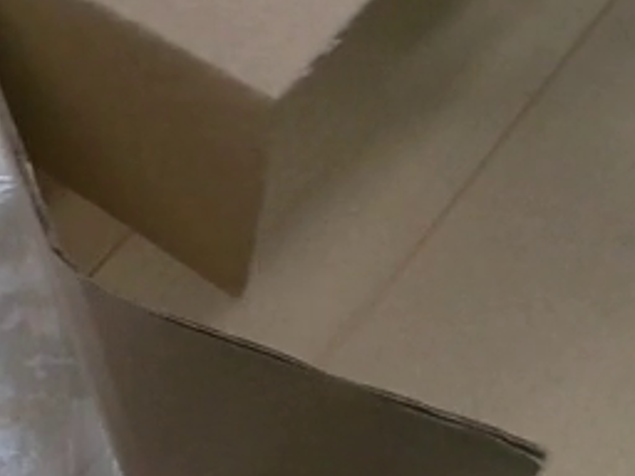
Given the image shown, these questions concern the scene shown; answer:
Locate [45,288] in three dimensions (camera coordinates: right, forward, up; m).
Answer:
(-0.056, 0.194, -0.010)

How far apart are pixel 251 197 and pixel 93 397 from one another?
2.99 inches

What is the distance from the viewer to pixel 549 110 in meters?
0.255

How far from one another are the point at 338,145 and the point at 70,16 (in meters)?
0.114

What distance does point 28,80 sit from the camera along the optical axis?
141mm

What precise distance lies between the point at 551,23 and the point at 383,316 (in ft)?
0.307

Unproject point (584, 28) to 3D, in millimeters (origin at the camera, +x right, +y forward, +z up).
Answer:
(65, 267, 51)

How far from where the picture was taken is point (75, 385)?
18.9 centimetres

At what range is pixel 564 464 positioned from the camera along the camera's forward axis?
222mm

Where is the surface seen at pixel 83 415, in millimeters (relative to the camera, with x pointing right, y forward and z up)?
(-47, 187, -35)

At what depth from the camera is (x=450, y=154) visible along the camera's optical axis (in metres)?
0.240

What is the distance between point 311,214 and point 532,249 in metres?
0.054

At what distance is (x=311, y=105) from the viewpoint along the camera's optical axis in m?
0.233

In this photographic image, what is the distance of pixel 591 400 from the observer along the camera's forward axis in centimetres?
23.0

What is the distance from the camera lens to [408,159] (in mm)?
236

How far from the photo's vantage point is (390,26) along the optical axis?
0.815 feet
